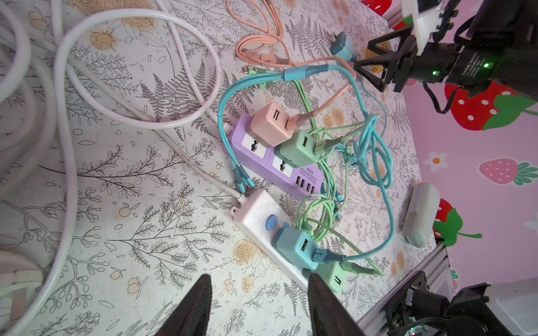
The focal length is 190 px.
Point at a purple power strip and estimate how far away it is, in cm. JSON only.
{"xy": [298, 181], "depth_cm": 27.7}
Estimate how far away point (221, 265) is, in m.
0.230
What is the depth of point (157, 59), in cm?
22.4
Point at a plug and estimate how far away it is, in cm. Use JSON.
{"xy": [269, 119], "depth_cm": 20.1}
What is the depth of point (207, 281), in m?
0.088
